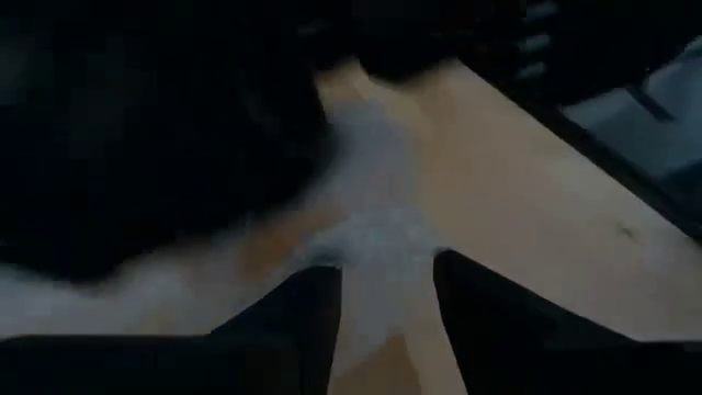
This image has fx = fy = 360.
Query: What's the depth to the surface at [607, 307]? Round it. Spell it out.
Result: seventeen centimetres
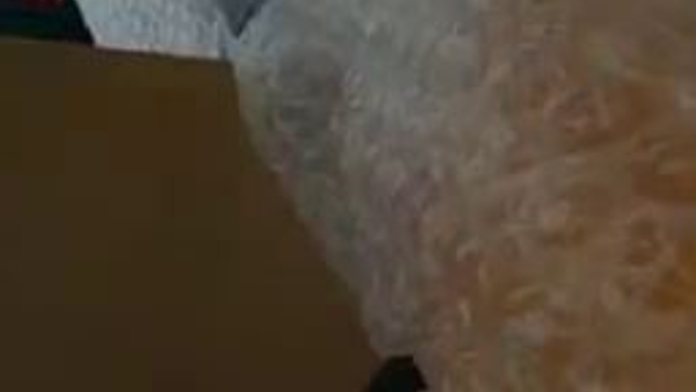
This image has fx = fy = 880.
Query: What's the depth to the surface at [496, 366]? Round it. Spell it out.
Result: eight centimetres
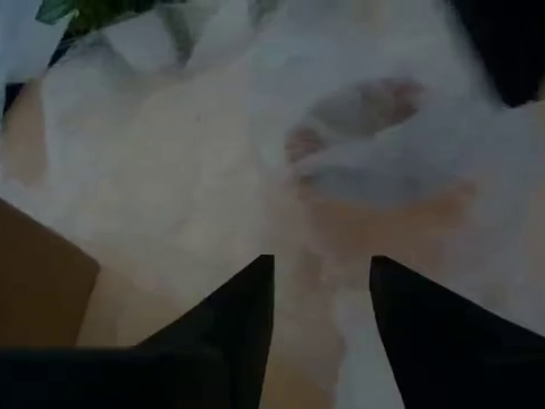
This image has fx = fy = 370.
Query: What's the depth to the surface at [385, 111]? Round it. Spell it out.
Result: thirty-one centimetres
